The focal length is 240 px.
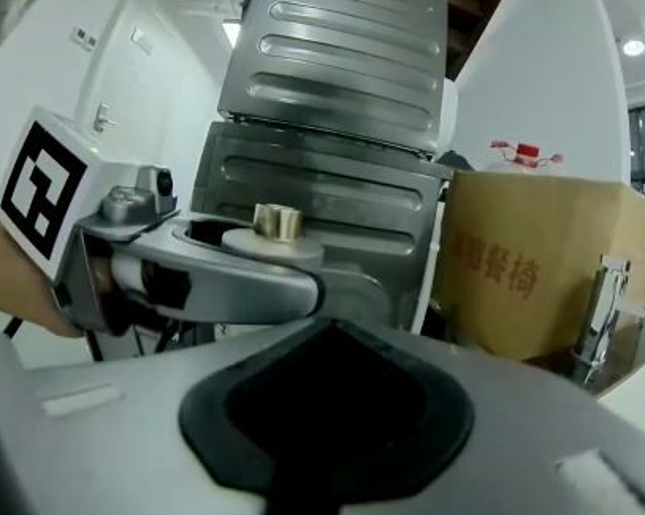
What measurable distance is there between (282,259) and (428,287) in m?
0.48

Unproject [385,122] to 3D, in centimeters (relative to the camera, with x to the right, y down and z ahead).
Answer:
(12.5, -26.1, 40.9)

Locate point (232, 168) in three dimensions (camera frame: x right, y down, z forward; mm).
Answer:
(-173, -162, 416)

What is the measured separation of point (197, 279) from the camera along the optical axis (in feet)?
0.33

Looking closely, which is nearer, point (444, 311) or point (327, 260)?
point (327, 260)

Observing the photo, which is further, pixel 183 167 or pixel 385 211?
pixel 183 167

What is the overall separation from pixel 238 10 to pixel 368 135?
91.01 inches

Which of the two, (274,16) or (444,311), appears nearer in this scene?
(274,16)

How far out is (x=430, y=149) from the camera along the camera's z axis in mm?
428

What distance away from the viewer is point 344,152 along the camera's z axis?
42.0 centimetres

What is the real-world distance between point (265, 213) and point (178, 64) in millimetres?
2884

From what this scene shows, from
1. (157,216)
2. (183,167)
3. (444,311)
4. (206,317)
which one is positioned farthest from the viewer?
(183,167)

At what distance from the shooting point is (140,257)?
97mm

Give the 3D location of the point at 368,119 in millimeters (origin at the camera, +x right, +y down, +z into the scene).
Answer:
(89, -265, 406)

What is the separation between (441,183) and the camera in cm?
45.1

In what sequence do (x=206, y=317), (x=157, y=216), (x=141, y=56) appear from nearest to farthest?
(x=206, y=317)
(x=157, y=216)
(x=141, y=56)

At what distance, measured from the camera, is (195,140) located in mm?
2674

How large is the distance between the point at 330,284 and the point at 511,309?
414 millimetres

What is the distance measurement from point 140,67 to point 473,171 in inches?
97.71

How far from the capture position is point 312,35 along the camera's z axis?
34.9 centimetres

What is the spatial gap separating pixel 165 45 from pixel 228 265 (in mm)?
2739

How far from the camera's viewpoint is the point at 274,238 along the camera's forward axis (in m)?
0.14

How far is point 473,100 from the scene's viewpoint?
118.5 centimetres
